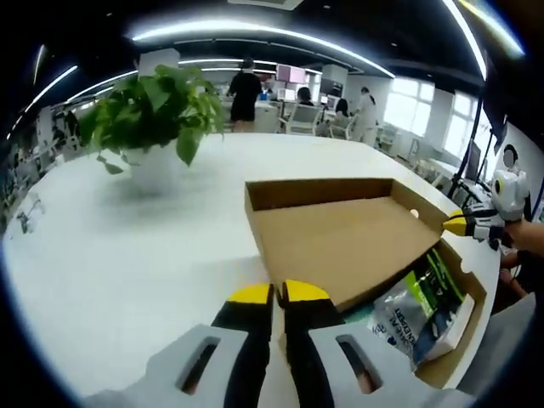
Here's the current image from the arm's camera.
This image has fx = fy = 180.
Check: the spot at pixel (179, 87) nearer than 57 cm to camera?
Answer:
Yes.
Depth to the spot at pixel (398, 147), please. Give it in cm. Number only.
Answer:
405.7
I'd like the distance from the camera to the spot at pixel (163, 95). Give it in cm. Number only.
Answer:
20.3
